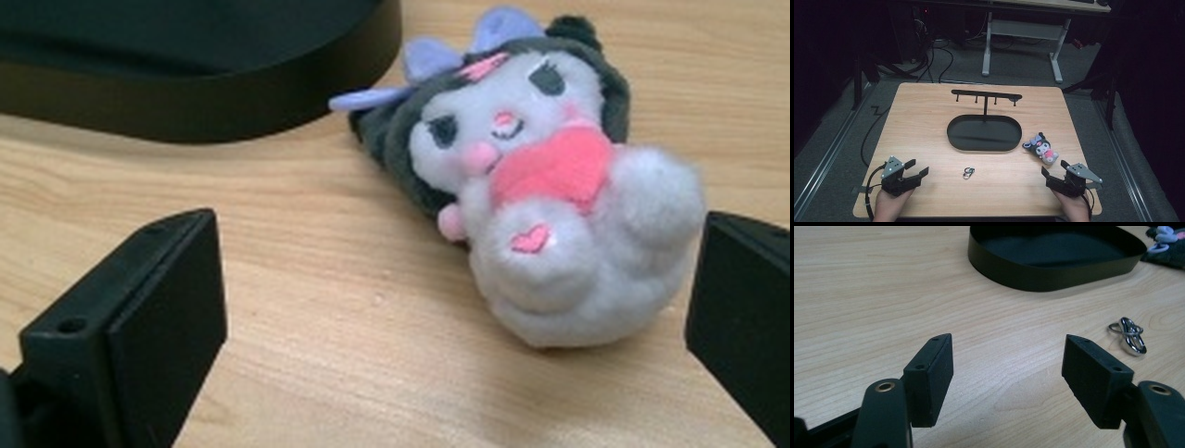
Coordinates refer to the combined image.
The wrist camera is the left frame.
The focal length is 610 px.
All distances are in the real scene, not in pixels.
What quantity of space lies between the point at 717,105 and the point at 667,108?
19 mm

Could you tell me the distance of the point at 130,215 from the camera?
8.59 inches

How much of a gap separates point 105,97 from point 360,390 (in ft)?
0.522

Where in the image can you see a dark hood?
(397,151)

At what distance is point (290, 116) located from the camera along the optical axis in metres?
0.240

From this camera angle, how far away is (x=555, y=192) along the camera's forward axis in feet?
0.452

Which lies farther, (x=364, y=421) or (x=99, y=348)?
(x=364, y=421)

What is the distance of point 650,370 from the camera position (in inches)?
6.23

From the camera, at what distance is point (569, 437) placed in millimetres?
148

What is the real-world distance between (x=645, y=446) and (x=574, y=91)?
0.092 metres

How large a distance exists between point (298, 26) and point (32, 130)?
0.128m

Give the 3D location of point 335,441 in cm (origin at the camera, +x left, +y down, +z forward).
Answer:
(1.5, 5.4, 15.3)

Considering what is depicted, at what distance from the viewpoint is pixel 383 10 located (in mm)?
251

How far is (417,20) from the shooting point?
0.980ft

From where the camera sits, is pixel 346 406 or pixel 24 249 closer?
pixel 346 406

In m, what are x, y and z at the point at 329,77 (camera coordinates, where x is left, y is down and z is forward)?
(0.025, -0.057, 0.239)

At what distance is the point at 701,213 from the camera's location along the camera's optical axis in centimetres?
13.2

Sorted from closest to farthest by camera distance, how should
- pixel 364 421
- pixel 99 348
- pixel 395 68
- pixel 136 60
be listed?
pixel 99 348 → pixel 364 421 → pixel 395 68 → pixel 136 60
